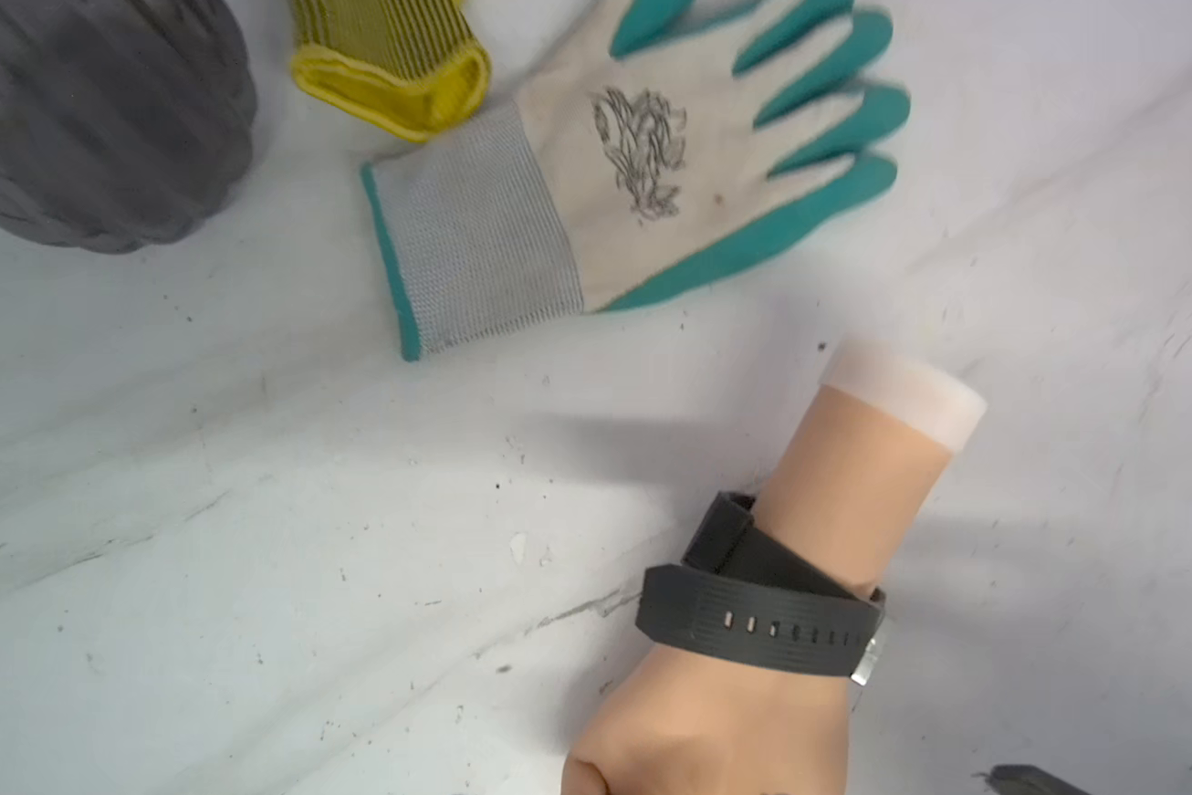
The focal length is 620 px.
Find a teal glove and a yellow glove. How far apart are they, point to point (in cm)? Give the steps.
Teal glove: at (674, 152), depth ~ 23.7 cm
Yellow glove: at (389, 53), depth ~ 21.3 cm
Difference across the image ~ 10.3 cm
Depth difference = 23.7 - 21.3 = 2.4 cm
Straight-line distance = sqrt(difference across the image**2 + depth difference**2) = sqrt(10.3**2 + 2.4**2) = 10.6 cm
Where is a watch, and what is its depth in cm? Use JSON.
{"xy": [747, 604], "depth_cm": 17.3}
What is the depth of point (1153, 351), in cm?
28.8
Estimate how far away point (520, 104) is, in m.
0.230
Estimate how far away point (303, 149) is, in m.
0.231
